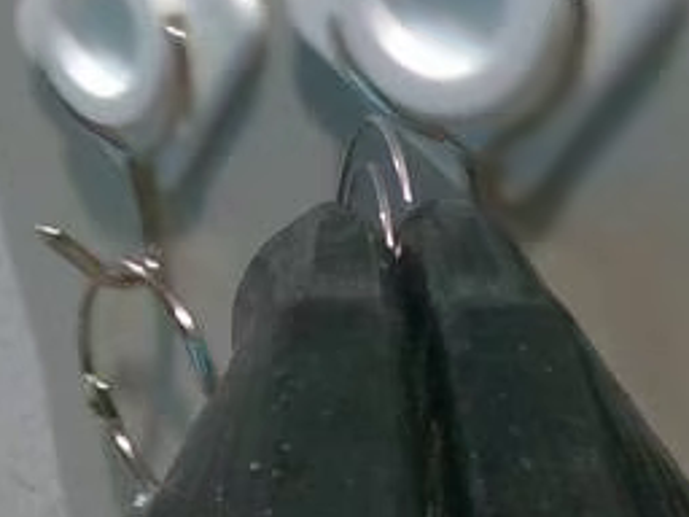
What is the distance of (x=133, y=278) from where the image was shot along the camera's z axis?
0.184 m

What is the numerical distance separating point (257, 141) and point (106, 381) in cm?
6.7

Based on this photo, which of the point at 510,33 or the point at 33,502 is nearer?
the point at 510,33

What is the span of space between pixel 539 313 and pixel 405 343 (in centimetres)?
1.0

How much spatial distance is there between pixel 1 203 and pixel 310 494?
159 millimetres

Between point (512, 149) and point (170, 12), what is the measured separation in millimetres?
53

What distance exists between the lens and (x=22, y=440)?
229 mm

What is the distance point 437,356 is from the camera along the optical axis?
73 millimetres

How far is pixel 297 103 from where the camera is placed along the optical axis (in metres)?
0.149

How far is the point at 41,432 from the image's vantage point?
0.731 ft

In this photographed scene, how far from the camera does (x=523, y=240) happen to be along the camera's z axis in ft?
0.428

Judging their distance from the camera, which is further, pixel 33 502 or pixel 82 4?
pixel 33 502

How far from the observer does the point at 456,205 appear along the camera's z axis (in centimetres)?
10.3

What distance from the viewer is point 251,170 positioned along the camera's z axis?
0.159 meters

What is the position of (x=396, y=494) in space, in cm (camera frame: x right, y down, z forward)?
(0.3, 1.3, 6.2)

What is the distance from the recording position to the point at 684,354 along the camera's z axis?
12.3cm

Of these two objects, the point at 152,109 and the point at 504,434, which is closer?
the point at 504,434

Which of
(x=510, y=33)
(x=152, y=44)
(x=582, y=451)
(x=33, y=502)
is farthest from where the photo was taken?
(x=33, y=502)

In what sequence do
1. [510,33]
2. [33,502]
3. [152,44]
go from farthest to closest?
[33,502] > [152,44] > [510,33]

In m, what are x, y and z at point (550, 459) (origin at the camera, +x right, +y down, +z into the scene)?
(0.012, 0.012, 0.065)

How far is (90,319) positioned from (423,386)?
13.6cm

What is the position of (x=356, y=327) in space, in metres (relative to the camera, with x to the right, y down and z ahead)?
(0.001, 0.004, 0.072)
